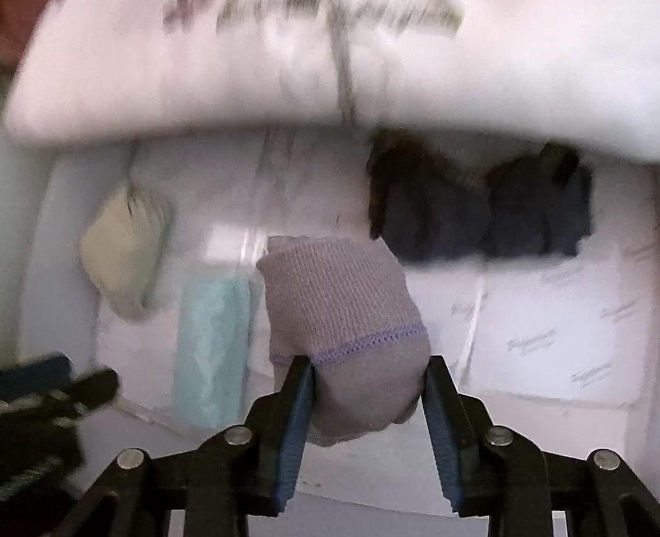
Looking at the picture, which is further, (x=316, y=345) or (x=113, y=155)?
(x=113, y=155)

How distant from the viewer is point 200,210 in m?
0.261

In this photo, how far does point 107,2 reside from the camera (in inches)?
5.89

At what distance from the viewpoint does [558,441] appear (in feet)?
0.604

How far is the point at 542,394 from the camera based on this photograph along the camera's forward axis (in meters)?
0.194

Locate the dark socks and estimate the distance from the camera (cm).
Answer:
[483, 216], 19.0 cm

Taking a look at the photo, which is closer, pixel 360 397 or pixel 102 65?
pixel 360 397

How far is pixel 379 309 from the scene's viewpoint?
0.117 metres

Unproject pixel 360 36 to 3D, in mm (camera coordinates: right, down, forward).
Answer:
(10, -87, 118)

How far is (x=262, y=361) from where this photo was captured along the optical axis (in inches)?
8.98

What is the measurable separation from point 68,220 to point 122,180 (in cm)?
5.8

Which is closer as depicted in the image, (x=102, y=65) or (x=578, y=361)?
(x=102, y=65)

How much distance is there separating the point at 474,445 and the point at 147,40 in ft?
0.694

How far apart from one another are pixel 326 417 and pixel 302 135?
0.703ft

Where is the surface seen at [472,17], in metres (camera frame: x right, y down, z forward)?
(0.051, -0.094, 0.106)

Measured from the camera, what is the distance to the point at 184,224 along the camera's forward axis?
0.859 feet

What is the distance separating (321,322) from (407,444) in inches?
5.32

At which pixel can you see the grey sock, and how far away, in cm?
[346, 324], 11.3 cm

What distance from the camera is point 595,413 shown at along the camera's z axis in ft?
0.596
